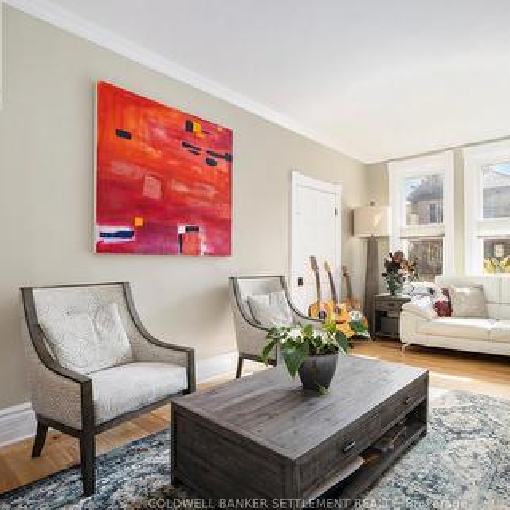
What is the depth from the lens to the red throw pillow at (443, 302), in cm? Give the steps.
Edges: (441, 288), (446, 317)
Real size parallel to the image plane ≈ 34.5 cm
Size in pixels = sqrt((446 - 441)^2 + (317 - 288)^2) = 29 px
Focal length ≈ 350 px
Depth = focal length * real size / size in pixels = 350 * 34.5 / 29 = 416.4 cm
